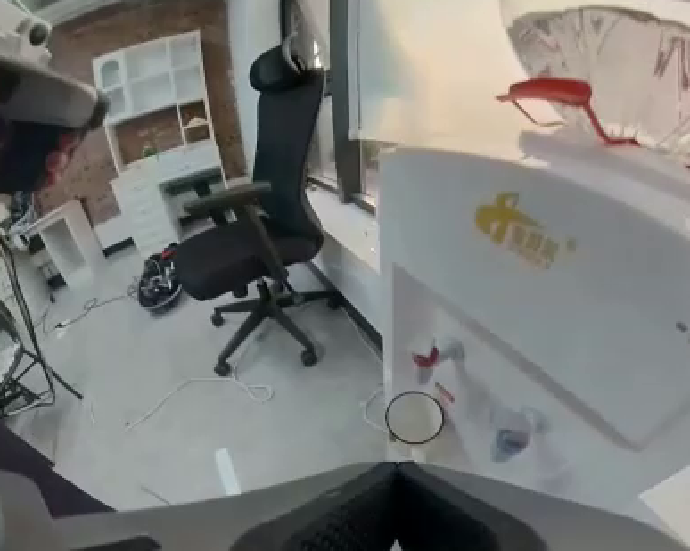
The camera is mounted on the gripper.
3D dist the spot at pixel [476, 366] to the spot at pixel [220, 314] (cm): 144.8
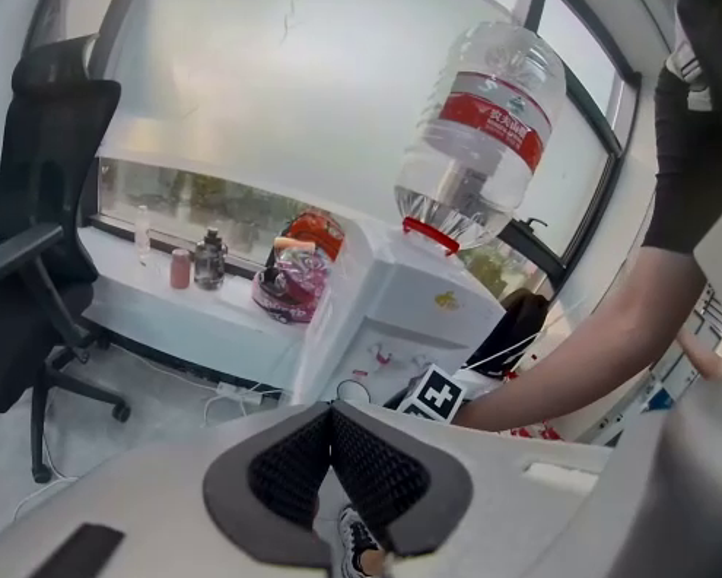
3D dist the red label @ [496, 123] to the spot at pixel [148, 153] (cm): 121.5
